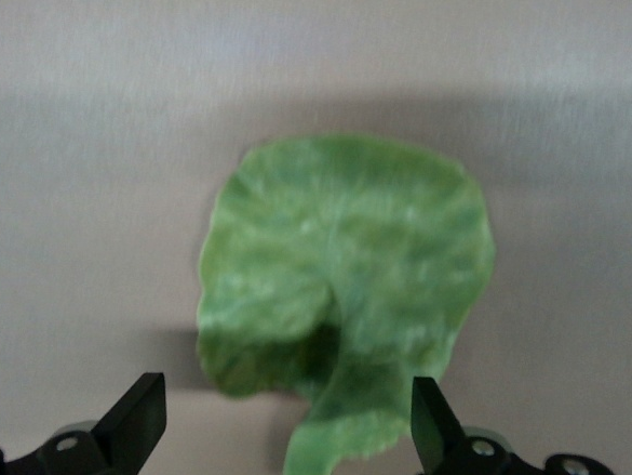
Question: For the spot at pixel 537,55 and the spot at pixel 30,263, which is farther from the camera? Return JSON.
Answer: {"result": "spot at pixel 30,263"}

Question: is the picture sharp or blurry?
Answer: a bit blurry

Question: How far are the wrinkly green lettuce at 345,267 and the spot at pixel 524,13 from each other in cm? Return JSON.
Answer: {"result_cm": 10.2}

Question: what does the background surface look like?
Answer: plain, greyish brushed metal

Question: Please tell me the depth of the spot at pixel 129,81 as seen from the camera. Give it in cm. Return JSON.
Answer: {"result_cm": 13.9}

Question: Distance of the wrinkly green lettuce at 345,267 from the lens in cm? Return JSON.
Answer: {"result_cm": 15.3}

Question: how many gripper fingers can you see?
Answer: two

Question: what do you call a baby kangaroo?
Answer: a joey

